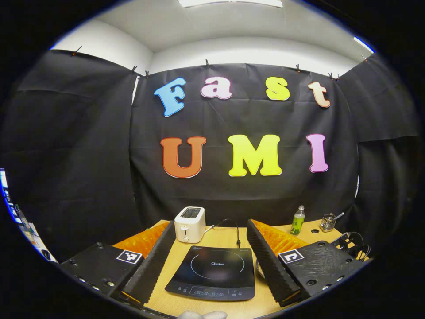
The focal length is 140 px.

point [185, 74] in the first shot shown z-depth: 37.1 in.
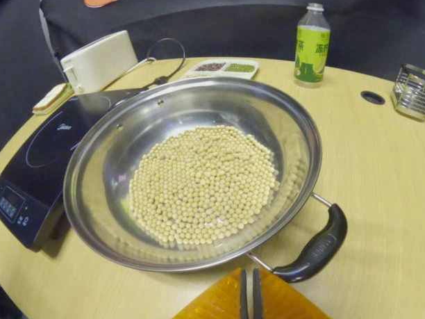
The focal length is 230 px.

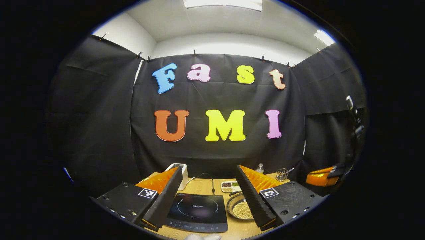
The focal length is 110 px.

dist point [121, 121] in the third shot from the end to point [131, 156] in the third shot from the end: 12.0 in.
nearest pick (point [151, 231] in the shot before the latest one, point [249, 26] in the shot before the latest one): Point [151, 231] in the shot before the latest one.
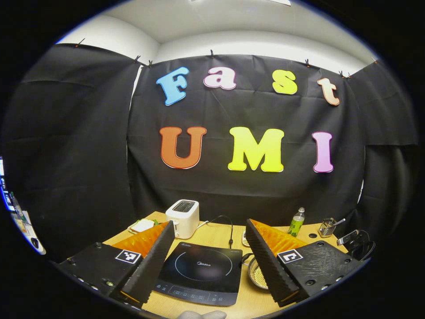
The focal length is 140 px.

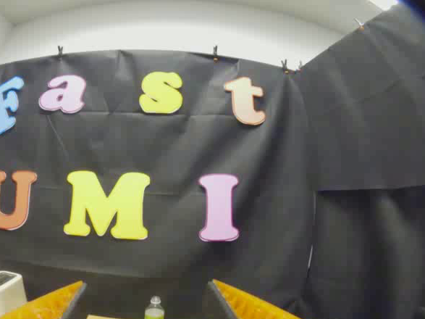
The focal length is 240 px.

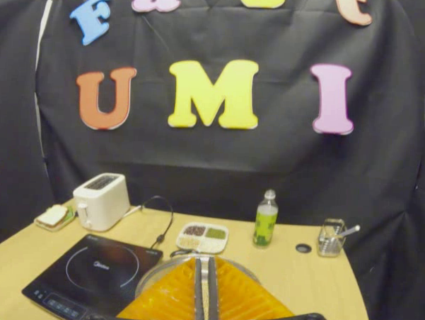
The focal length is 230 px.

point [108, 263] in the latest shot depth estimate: 18.7 in.
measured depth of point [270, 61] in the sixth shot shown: 31.0 in.
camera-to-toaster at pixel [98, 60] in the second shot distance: 19.8 in.
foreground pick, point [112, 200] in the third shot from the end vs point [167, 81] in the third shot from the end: Point [112, 200] in the third shot from the end.
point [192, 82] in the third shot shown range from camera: 35.8 in.
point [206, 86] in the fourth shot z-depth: 33.5 in.
